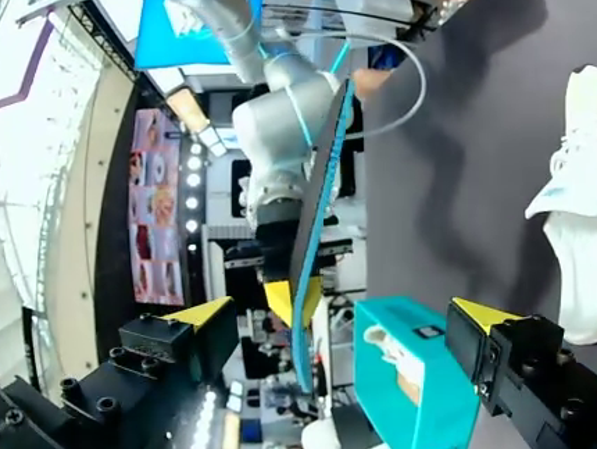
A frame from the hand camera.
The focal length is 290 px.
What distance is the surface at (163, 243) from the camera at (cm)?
About 613.0 centimetres from the camera.
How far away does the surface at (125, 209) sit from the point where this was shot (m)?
Close to 5.745 metres.
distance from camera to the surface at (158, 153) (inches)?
Its depth is about 230.2 inches.
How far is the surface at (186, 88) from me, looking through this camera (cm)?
That's 477.1 centimetres.
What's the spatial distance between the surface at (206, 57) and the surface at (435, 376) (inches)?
About 57.8 inches.
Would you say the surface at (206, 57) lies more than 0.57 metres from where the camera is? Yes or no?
yes
